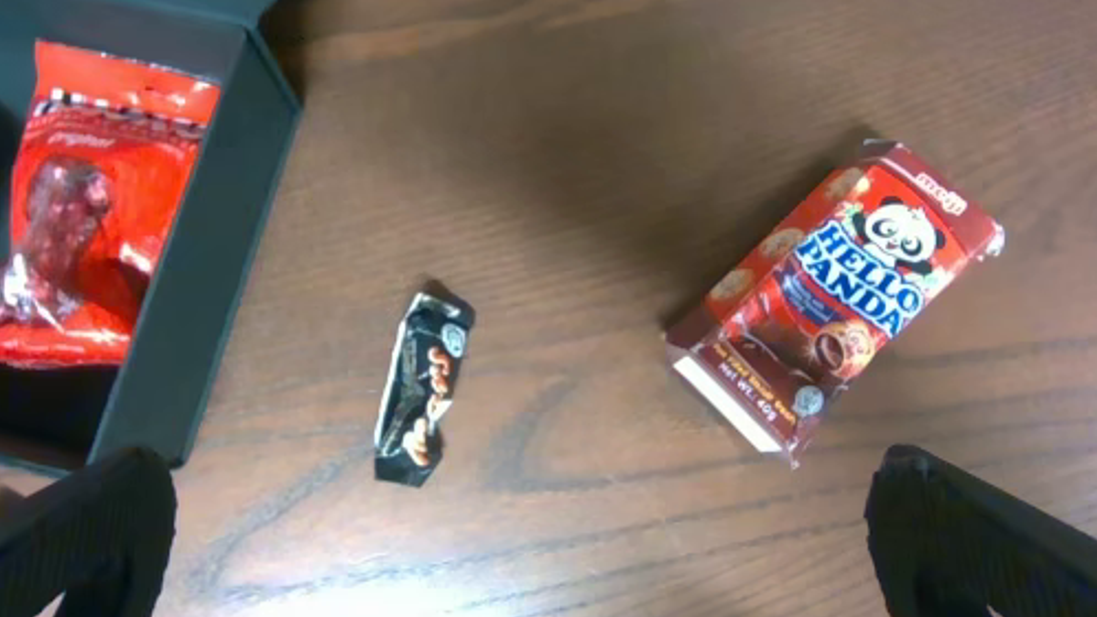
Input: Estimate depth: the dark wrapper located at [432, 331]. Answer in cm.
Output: 31.8
